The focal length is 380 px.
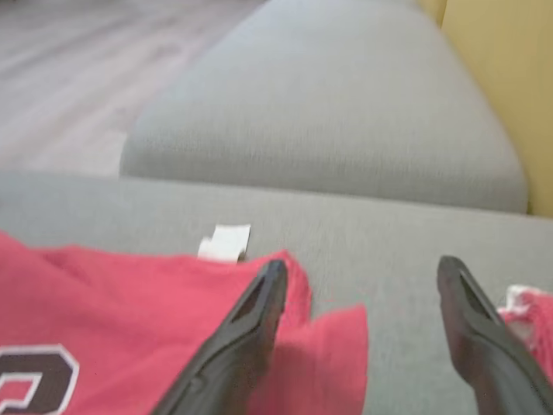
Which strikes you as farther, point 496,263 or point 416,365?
point 496,263

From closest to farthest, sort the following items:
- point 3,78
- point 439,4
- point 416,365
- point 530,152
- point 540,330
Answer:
1. point 540,330
2. point 416,365
3. point 530,152
4. point 439,4
5. point 3,78

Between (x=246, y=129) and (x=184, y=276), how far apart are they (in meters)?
0.312

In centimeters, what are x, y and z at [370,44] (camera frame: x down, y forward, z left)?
(-34.1, 80.6, -19.6)

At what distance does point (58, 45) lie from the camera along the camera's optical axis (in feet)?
6.351

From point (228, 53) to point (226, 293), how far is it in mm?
608

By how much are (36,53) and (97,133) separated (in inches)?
33.68

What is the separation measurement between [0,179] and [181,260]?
215mm

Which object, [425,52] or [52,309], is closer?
[52,309]

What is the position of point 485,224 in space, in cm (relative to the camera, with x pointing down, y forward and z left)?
(1.5, 32.6, -19.2)

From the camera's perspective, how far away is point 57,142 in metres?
1.212

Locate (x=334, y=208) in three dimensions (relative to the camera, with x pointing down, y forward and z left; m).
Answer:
(0.001, 0.339, -0.051)

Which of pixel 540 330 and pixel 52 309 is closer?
pixel 540 330

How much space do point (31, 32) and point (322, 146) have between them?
6.903ft

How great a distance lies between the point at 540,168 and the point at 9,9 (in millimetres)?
2829

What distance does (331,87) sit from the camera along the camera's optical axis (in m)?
0.591

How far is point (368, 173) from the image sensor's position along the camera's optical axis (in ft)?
1.639

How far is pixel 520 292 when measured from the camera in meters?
0.197

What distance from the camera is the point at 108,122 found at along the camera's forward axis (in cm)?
131.6

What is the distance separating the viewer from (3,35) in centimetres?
203.5

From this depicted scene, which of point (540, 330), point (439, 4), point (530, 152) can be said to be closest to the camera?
point (540, 330)

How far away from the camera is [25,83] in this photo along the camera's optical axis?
1.569m

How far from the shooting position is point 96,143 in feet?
3.988
